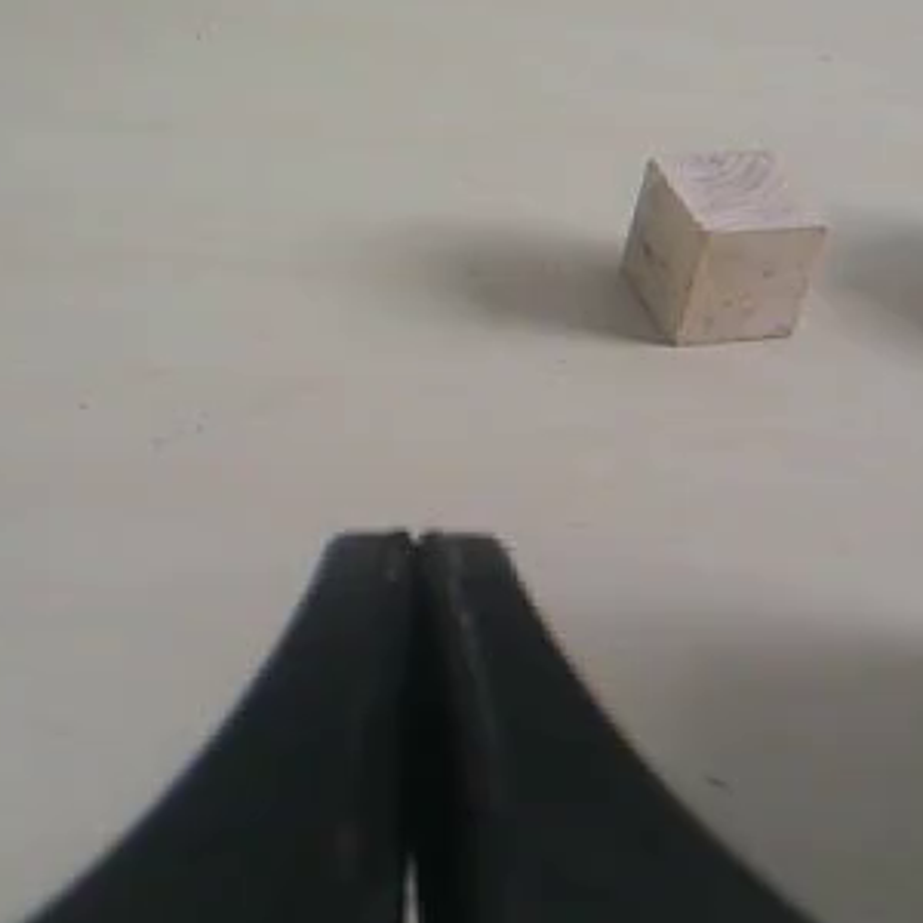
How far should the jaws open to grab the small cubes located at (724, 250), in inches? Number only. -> 2.2
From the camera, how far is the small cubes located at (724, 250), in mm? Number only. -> 411
